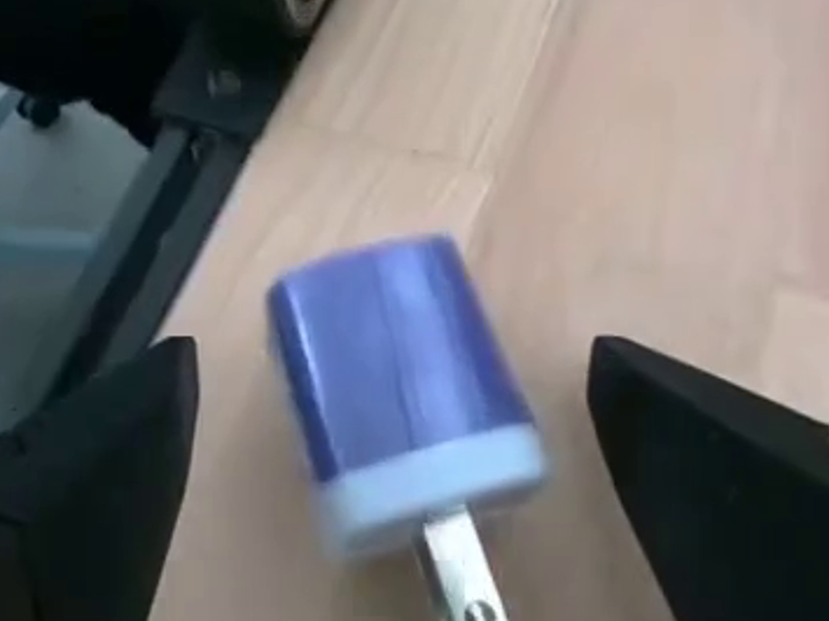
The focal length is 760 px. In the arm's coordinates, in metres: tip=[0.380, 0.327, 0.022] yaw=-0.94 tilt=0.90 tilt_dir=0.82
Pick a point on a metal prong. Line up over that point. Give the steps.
Metal prong: at (451, 556)
Where the gripper would land: (391, 364)
Gap right in the image ≈ 0.008 m
Gap up in the image ≈ -0.027 m
Image right, in the arm's axes = (cos(yaw), sin(yaw)) = (cos(-0.94), sin(-0.94)) = (0.590, -0.808)
Image up, in the arm's axes = (-sin(yaw), cos(yaw)) = (0.808, 0.590)
Move = gap right × image right + gap up × image up = 0.008 × (0.590, -0.808) + (-0.027) × (0.808, 0.590) = (-0.017, -0.022) m
Target = tip + move = (0.380, 0.327) + (-0.017, -0.022) = (0.363, 0.305) m
Distance to move = √((-0.017)² + (-0.022)²) = 0.028 m
Lined up already (within 0.02 m)? 0.028 ≥ 0.02, so no
